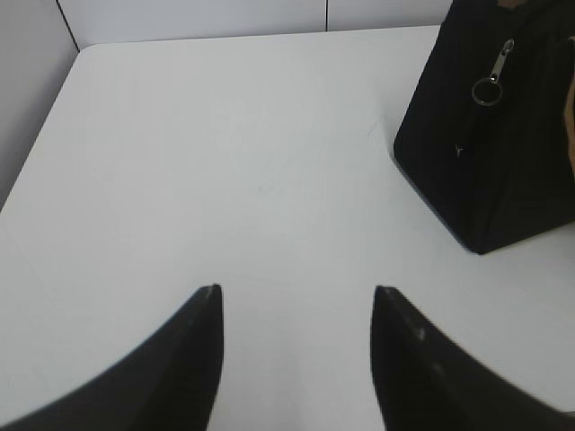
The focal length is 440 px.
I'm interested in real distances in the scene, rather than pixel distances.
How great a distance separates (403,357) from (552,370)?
0.283 meters

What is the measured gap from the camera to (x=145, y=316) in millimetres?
347

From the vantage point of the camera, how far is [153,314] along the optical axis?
1.142 feet

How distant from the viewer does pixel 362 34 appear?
2.069 ft

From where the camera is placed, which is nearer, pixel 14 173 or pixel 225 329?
pixel 225 329

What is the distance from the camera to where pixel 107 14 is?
1.993 ft

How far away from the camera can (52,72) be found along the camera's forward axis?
0.586 meters

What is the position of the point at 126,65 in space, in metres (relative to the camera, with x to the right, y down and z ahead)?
(-0.219, -0.184, 0.605)

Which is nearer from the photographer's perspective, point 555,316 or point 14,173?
point 555,316

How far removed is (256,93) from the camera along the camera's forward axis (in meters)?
0.545

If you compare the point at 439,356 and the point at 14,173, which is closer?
the point at 439,356

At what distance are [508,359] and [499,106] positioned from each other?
0.184 metres

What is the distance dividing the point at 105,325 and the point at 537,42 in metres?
0.372

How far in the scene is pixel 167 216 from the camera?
1.366 feet

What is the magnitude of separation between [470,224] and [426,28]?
371 mm

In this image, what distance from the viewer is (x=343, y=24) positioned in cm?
63.8

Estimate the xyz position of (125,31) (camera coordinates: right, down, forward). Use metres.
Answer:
(-0.229, -0.238, 0.628)
